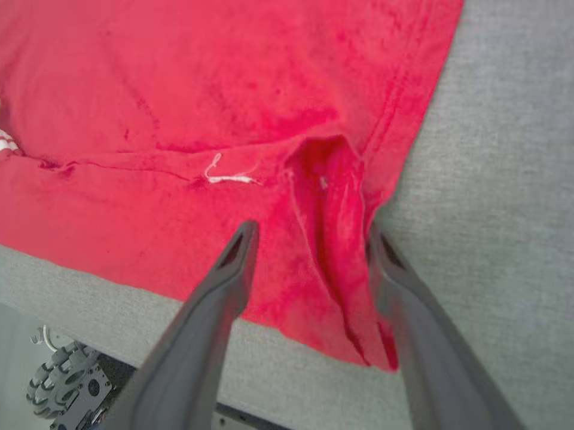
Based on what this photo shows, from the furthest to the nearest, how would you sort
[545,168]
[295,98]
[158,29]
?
[158,29]
[295,98]
[545,168]

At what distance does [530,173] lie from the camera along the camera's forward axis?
0.354 feet

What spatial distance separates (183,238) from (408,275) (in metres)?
0.121

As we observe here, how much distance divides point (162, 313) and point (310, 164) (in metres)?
0.126

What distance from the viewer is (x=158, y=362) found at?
6.3 cm

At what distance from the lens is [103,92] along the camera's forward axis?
0.195m

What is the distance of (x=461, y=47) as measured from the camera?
12.0cm

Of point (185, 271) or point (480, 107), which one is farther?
point (185, 271)

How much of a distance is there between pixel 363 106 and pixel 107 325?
207mm

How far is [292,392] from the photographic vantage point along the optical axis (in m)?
0.147

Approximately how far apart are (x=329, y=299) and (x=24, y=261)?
0.254m

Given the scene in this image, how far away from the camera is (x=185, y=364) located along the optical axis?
0.208 feet

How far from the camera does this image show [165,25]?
180mm

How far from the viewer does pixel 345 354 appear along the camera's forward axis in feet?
0.422

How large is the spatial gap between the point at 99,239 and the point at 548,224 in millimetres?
232

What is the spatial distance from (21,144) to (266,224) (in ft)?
0.723

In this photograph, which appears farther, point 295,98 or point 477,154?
point 295,98

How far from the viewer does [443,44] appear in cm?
12.1

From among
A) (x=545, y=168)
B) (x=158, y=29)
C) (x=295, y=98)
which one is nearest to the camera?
(x=545, y=168)

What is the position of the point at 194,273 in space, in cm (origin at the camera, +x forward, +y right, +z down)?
(16.0, -4.9, 3.1)

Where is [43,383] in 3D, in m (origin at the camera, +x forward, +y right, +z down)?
(0.421, -0.346, 0.241)

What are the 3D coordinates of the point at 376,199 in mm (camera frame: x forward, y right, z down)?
(124, 39, -7)

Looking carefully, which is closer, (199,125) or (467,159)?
(467,159)
